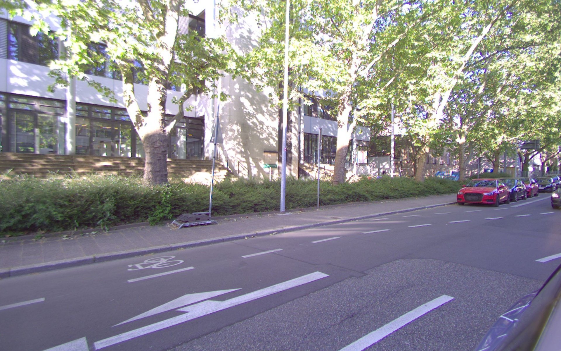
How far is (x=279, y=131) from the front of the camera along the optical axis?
21.2m

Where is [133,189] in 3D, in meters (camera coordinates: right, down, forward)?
(-4.12, 0.47, 8.36)

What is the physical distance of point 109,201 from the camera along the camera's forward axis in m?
6.95

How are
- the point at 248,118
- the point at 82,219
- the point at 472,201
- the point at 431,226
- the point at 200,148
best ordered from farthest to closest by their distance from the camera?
1. the point at 200,148
2. the point at 248,118
3. the point at 472,201
4. the point at 431,226
5. the point at 82,219

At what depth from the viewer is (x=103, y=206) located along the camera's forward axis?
22.9 ft

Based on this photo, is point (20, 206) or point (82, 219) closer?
point (20, 206)

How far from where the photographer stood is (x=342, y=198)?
13181mm

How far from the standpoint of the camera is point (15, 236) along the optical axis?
19.8 feet

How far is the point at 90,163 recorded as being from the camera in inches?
543

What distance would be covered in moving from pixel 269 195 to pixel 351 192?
14.7 feet

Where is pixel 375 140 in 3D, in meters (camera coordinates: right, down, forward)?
(15.23, -4.64, 44.66)

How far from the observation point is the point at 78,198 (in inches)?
276

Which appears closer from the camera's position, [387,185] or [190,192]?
[190,192]

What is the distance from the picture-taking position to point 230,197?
10.4m

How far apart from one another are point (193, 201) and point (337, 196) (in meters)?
6.74

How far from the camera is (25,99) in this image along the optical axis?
769 inches

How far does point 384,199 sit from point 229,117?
1076cm

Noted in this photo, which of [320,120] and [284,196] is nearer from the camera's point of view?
[284,196]

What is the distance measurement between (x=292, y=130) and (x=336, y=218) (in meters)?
12.9

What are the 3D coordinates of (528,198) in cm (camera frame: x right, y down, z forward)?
(1668, 166, 1921)

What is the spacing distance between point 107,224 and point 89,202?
26.6 inches

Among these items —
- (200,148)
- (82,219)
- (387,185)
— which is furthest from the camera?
(200,148)

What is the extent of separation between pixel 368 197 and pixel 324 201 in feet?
11.1
